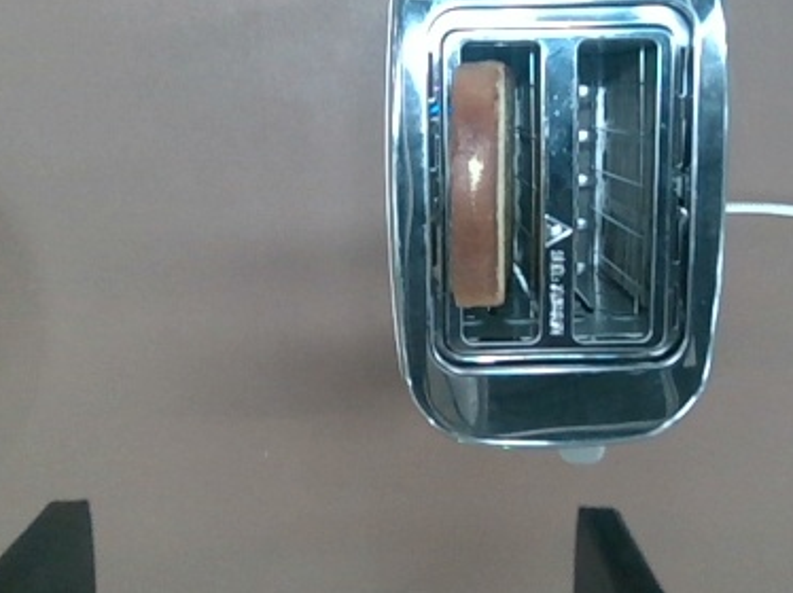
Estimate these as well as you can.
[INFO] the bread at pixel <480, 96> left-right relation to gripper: right
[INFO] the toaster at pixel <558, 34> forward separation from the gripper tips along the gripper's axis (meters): 0.21
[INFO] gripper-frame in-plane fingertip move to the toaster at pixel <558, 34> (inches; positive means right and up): [3, 5]
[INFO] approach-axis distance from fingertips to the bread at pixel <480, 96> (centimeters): 18
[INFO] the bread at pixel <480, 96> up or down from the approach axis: up
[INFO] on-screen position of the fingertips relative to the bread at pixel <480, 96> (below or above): below
